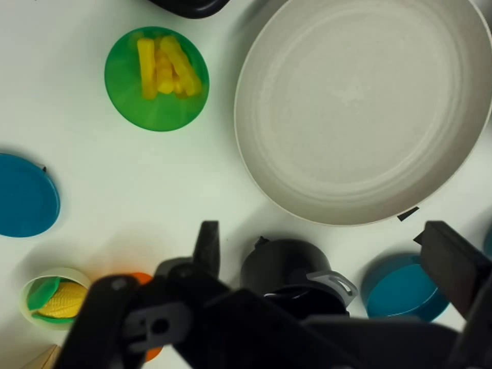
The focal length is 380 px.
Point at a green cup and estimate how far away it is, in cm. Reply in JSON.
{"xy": [161, 114], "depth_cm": 31.1}
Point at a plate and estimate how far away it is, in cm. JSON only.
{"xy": [366, 94], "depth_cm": 37.7}
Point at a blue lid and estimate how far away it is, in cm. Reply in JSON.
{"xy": [6, 191], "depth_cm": 39.0}
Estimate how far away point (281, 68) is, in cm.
35.8
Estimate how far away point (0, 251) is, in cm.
42.5
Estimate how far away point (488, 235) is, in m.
0.468
